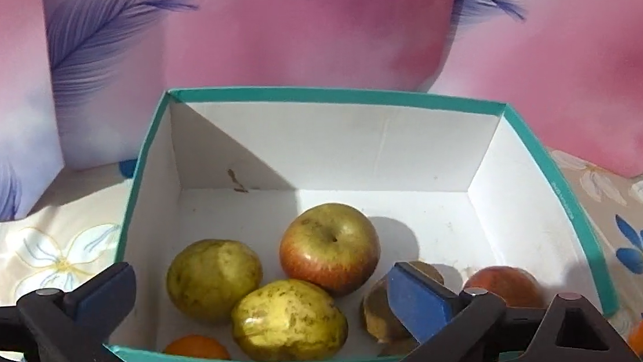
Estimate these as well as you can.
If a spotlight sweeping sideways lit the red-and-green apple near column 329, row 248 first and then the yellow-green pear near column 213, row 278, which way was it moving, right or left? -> left
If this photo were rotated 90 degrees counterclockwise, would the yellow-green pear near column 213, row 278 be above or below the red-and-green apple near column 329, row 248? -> below
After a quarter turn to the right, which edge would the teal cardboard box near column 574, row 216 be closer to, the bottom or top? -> bottom
